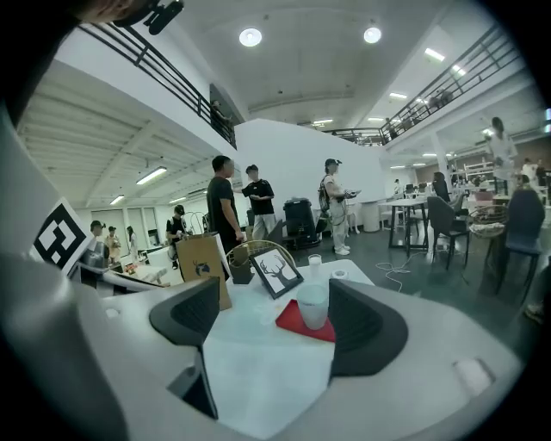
Operator: whether the spot at (164, 162) is farther from the viewer than the spot at (201, 319)
Return a boolean.
Robot: True
Operator: Find out if the spot at (357, 157) is farther than 22 ft from the camera
Return a boolean.
Robot: False
Operator: Nearer to camera: the spot at (304, 332), or the spot at (305, 164)?
Robot: The spot at (304, 332)
Operator: What distance separates the spot at (374, 192) from the camera?
Robot: 8.8 ft
